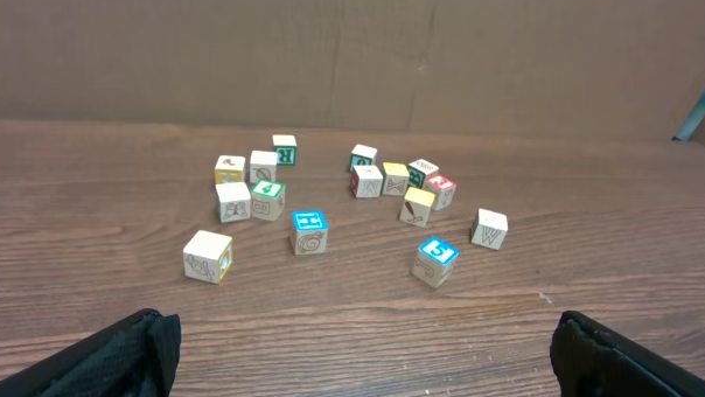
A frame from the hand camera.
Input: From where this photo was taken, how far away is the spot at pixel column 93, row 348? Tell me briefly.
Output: 0.071 meters.
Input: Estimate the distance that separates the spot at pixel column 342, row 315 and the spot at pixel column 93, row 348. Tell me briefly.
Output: Around 0.256 meters, point to point.
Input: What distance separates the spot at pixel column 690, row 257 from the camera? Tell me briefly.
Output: Roughly 0.467 meters.
